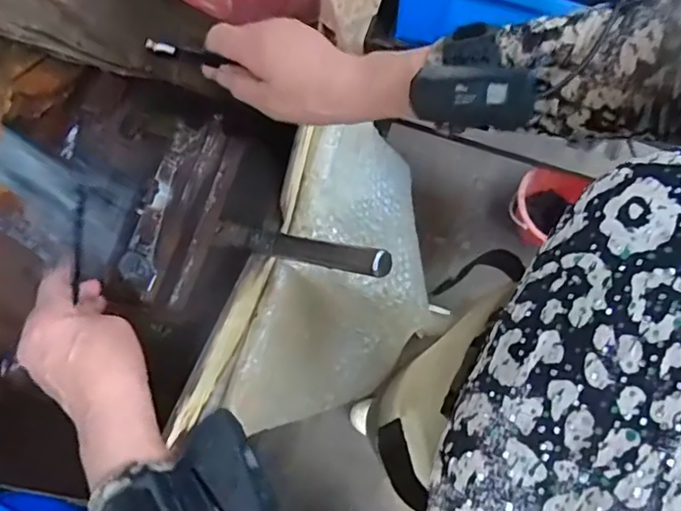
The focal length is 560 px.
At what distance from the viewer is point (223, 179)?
1.546ft

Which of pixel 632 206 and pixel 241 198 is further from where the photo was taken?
pixel 241 198

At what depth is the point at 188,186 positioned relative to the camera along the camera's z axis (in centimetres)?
48.9

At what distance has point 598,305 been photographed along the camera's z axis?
22.5cm

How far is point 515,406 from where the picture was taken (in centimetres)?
22.5

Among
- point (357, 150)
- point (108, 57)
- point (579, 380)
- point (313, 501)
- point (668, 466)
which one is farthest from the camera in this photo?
point (313, 501)

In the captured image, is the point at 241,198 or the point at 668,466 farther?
the point at 241,198

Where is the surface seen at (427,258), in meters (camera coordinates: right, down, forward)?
(0.213, 0.008, 1.343)

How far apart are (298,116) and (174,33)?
0.805 feet

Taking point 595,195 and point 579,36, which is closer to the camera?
point 595,195

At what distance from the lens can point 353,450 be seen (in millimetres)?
1265

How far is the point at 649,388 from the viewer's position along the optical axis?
196mm

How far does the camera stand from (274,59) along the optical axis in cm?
39.6

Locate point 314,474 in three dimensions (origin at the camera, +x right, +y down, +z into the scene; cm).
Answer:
(-5.8, 49.3, 124.7)

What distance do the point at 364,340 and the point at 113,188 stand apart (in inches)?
12.42

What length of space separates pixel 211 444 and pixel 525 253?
118.3 centimetres

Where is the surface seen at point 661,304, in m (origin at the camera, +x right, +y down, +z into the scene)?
(0.123, 0.019, 0.209)

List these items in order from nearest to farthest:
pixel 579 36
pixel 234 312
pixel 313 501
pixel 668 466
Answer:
pixel 668 466, pixel 579 36, pixel 234 312, pixel 313 501

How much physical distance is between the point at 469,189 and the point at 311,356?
867mm

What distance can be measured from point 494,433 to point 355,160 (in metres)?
0.446

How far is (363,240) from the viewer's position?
597 mm

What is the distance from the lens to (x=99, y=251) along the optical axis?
59.6 cm

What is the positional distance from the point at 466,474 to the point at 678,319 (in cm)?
10.1
